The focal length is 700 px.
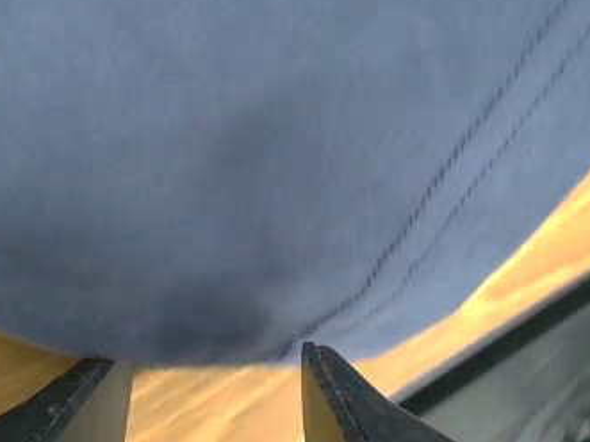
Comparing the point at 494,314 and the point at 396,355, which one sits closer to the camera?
the point at 396,355

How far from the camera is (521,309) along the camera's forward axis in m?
0.24

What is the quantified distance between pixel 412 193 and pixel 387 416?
0.09 m

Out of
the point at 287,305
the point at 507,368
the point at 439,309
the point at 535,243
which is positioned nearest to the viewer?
the point at 287,305

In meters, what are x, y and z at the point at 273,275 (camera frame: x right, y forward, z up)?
(-0.005, 0.155, -0.012)

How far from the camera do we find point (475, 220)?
0.20 meters

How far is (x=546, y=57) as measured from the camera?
0.617 feet

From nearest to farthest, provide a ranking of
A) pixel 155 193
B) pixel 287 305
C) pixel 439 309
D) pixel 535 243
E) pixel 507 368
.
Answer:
pixel 155 193 < pixel 287 305 < pixel 439 309 < pixel 535 243 < pixel 507 368

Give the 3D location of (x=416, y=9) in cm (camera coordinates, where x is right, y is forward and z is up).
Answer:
(2.5, 14.9, 4.3)

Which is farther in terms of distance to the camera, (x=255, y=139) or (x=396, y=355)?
(x=396, y=355)

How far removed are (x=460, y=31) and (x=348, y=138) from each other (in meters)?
0.04

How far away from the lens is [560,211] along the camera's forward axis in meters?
0.23

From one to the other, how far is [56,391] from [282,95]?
68 millimetres

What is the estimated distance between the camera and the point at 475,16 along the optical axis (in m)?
0.16

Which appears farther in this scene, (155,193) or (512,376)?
(512,376)

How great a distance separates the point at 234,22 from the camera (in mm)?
123

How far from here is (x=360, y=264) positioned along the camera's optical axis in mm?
173

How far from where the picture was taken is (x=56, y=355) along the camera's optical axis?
13.8cm

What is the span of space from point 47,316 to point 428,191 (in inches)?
3.87

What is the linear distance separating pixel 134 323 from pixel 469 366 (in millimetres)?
139

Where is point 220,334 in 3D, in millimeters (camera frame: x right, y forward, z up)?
(-17, 155, -26)

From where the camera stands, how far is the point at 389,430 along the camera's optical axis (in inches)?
3.65

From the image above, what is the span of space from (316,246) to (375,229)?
0.02 metres
